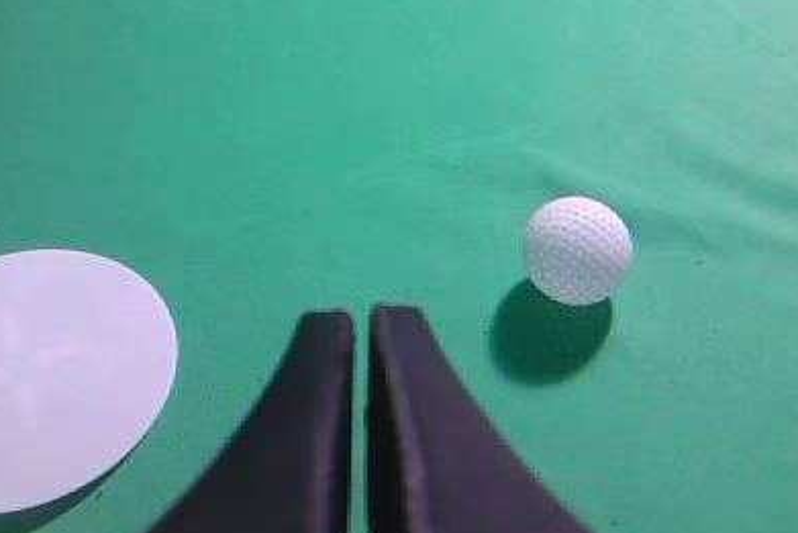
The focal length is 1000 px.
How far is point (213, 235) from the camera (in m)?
0.442
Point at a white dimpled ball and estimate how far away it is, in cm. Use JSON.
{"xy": [576, 246], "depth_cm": 36.2}
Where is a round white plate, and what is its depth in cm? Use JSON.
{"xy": [17, 378], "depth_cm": 38.7}
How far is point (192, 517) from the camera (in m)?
0.075
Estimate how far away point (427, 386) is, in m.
0.096
